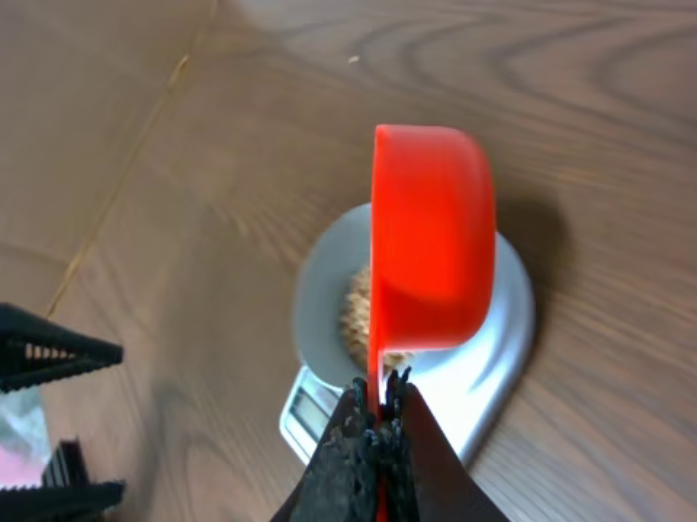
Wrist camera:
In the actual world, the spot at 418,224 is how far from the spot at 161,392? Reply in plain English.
55.3 centimetres
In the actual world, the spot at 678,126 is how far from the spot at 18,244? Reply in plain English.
100.2 centimetres
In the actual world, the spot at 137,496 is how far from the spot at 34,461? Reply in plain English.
66.3 centimetres
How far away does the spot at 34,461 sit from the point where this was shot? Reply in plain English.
101.0 centimetres or so.
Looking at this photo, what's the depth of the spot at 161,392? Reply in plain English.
Depth: 56.7 centimetres.
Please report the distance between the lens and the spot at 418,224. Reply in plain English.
9.4 centimetres from the camera.
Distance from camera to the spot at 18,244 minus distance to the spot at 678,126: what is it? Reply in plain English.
It's 60.3 centimetres farther away.
